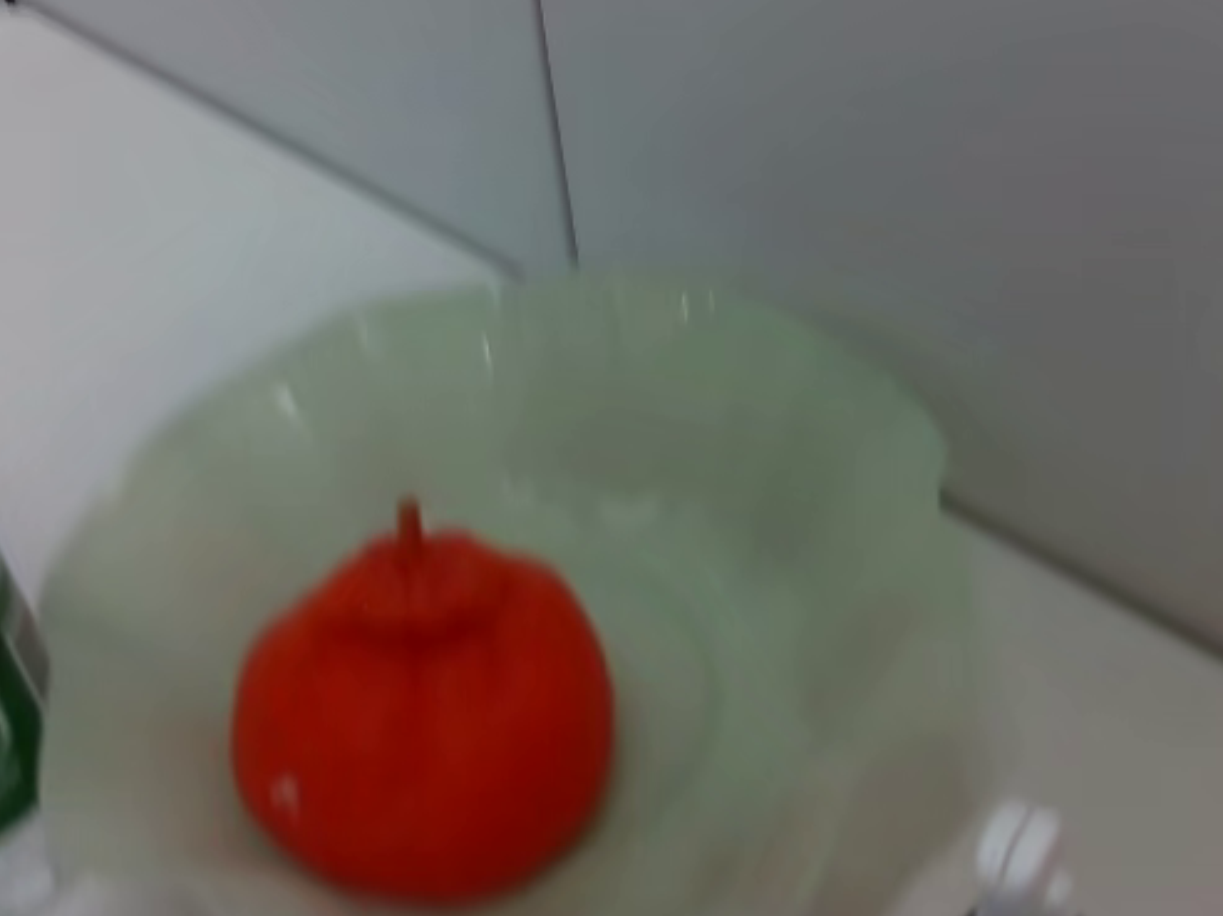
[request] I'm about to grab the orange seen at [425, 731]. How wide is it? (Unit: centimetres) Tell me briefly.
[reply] In reality, the orange seen at [425, 731] is 8.2 centimeters wide.
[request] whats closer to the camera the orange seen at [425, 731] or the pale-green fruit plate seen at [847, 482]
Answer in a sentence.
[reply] Checking the orange seen at [425, 731] against the pale-green fruit plate seen at [847, 482], the one with less depth is the orange.
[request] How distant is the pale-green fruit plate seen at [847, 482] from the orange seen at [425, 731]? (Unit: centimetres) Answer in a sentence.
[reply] A straight line from the orange seen at [425, 731] to the pale-green fruit plate seen at [847, 482] would be 12.9 centimeters long.
